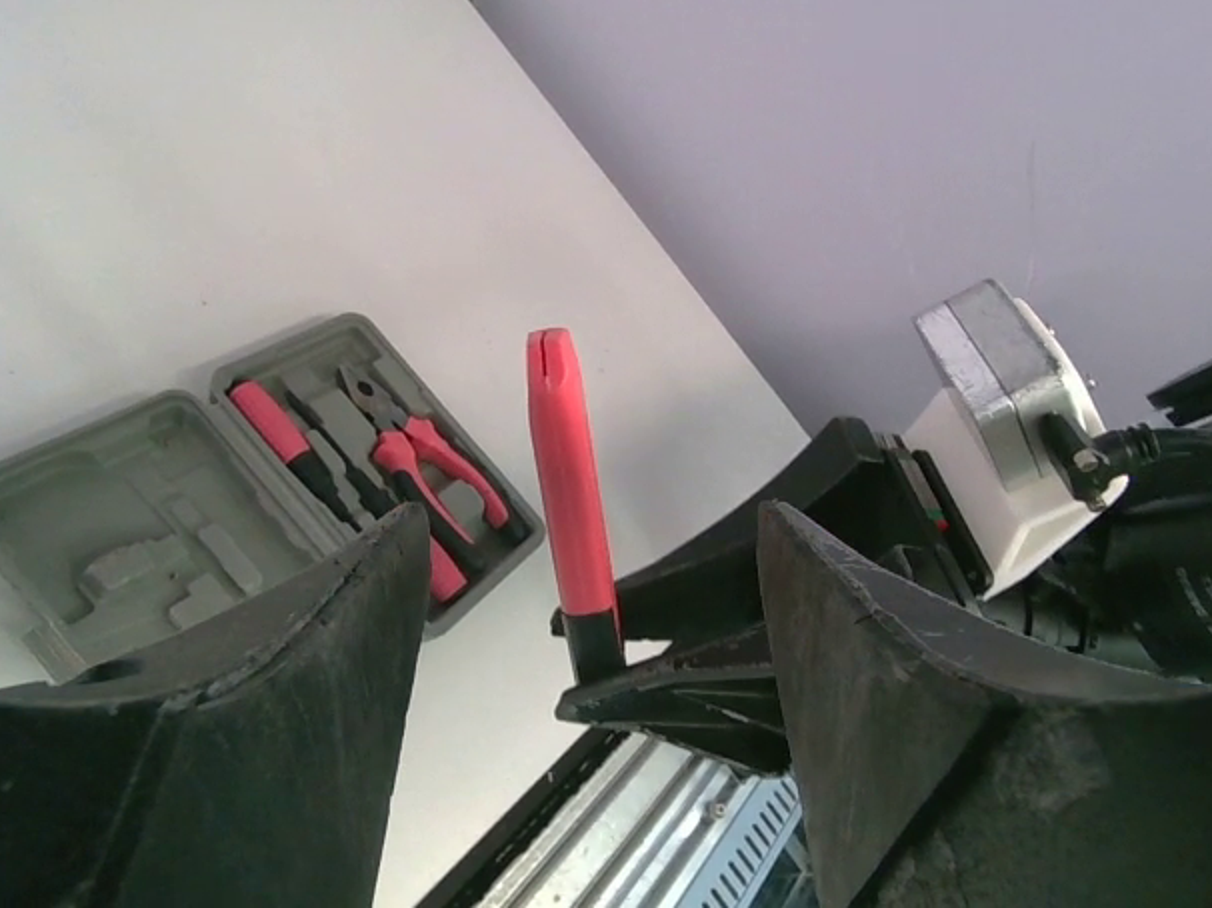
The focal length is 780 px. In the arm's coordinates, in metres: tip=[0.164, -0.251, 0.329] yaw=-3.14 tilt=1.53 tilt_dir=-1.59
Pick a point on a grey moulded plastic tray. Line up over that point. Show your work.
Grey moulded plastic tray: pixel (143, 523)
Going straight down, the gripper lands at: (225, 816)
Error right in the picture ≈ -0.078 m
Error up in the picture ≈ 0.130 m
Picture right, in the arm's axes = (cos(yaw), sin(yaw)) = (cos(-3.14), sin(-3.14)) = (-1.000, -0.002)
Picture up, in the arm's axes = (-sin(yaw), cos(yaw)) = (0.002, -1.000)
Move = error right × picture right + error up × picture up = -0.078 × (-1.000, -0.002) + 0.130 × (0.002, -1.000) = (0.078, -0.130) m
New position = tip + move = (0.164, -0.251) + (0.078, -0.130) = (0.242, -0.381) m
Length of the move = √(0.078² + (-0.130)²) = 0.152 m
Lined up before the move (within 0.02 m)? 0.152 ≥ 0.02, so no
